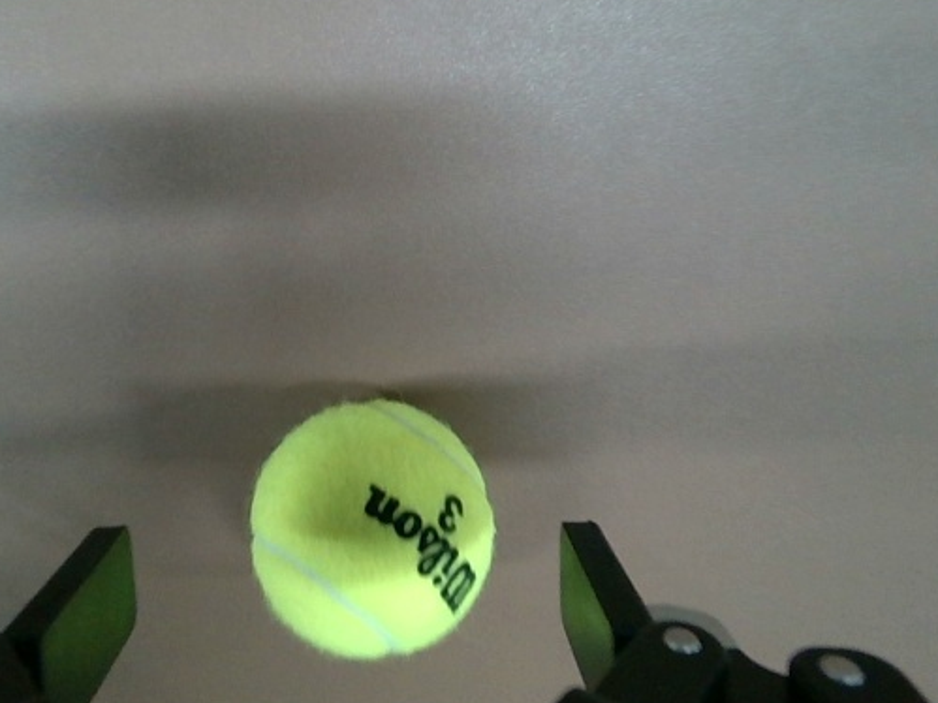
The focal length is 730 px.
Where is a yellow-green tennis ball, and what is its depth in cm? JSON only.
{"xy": [373, 521], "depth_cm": 17.9}
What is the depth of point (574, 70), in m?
0.20
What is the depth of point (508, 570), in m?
0.24
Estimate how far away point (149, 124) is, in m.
0.21
